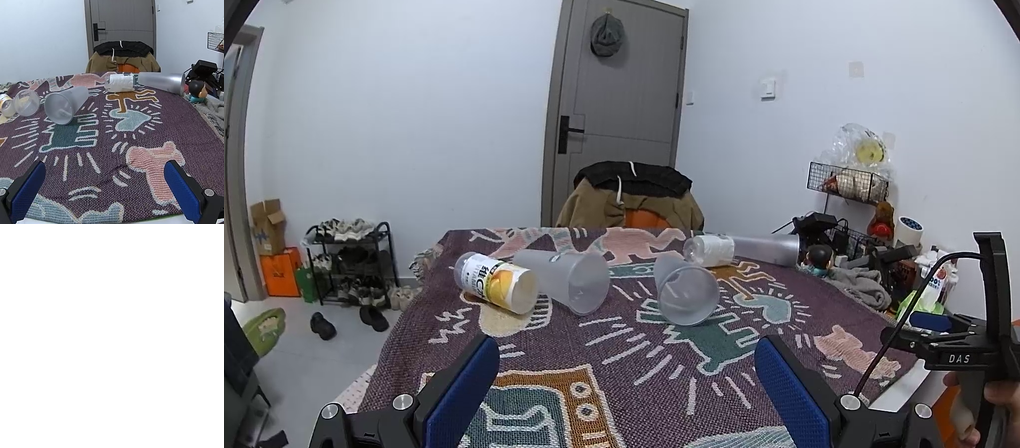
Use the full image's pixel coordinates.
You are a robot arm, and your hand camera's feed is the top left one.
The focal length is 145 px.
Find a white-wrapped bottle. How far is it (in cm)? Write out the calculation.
Position in the image: (120, 82)
Edges: (104, 83), (133, 83)
Apparent size = 133 − 104 = 29 px
Actual size ≈ 10.2 cm
Depth = focal length × actual size ÷ apparent size = 145 × 10.2 ÷ 29 = 51.0 cm
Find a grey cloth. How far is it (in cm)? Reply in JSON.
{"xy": [223, 115], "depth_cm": 29.0}
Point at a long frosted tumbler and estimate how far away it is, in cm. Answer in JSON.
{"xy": [160, 81], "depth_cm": 49.8}
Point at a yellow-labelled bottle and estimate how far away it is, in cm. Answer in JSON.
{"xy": [4, 104], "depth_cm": 39.8}
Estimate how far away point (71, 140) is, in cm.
31.0
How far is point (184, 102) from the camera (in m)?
0.405
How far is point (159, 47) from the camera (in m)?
1.540
